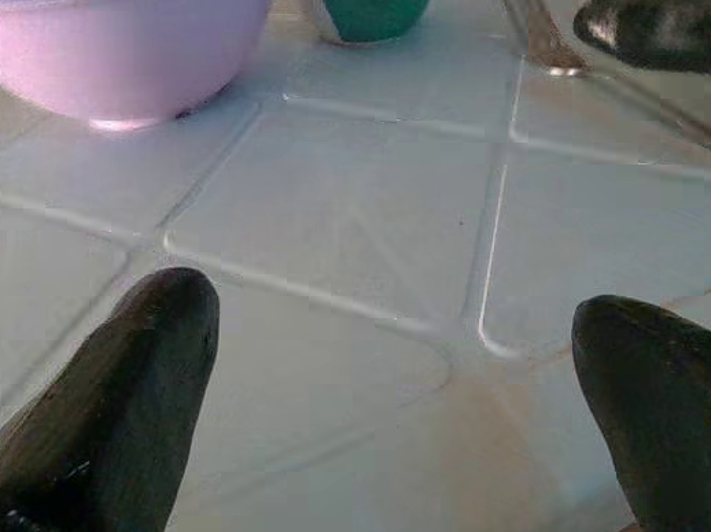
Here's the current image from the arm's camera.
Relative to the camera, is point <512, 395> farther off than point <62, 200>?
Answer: nope
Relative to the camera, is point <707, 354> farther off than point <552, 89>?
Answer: nope
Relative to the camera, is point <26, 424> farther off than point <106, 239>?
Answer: nope
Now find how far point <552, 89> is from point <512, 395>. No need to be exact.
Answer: 16 centimetres or so.
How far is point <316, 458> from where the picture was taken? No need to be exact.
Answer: I'd say 12 centimetres.
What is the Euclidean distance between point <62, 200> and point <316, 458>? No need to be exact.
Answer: Best guess: 15 centimetres.
